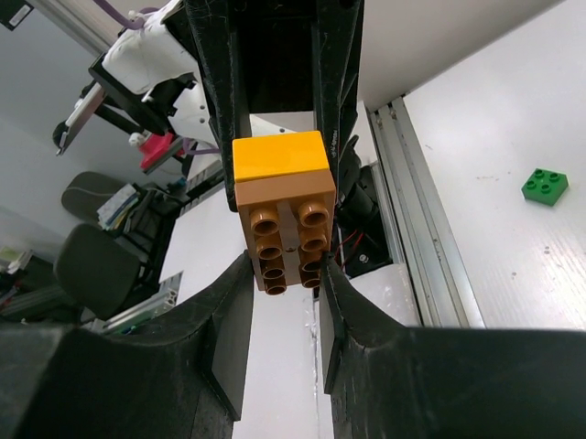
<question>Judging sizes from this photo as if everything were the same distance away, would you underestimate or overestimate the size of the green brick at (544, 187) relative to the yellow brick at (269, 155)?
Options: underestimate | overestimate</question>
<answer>underestimate</answer>
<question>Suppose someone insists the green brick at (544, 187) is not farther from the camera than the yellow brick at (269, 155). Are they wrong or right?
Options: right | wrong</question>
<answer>wrong</answer>
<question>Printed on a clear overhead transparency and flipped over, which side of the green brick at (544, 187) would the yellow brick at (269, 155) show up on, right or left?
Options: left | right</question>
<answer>right</answer>
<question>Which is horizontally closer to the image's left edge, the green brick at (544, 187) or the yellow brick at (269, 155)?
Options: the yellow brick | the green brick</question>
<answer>the yellow brick</answer>
